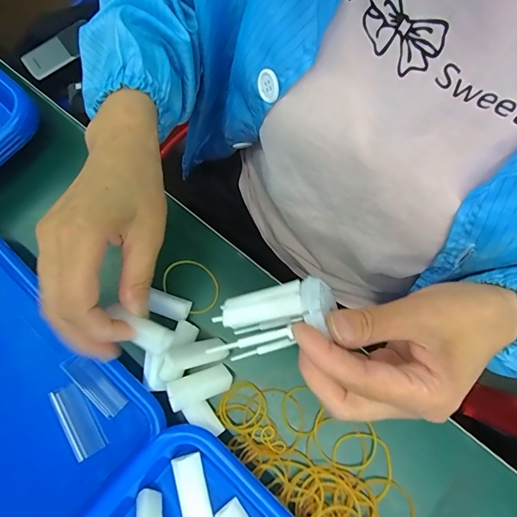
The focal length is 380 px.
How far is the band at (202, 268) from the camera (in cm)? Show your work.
Edge pixels: (168, 265), (215, 304)
Physical span ≈ 5.0 cm
Apparent span = √((215 - 168)² + (304 - 265)²) = 61 px
Distance from the camera = focal length × physical span / apparent span = 380 × 5.0 / 61 = 31.1 cm
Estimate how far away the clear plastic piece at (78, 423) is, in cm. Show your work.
Edge pixels: (62, 387), (92, 455)
Physical span ≈ 5.5 cm
Apparent span = √((92 - 62)² + (455 - 387)²) = 74 px
Distance from the camera = focal length × physical span / apparent span = 380 × 5.5 / 74 = 28.2 cm
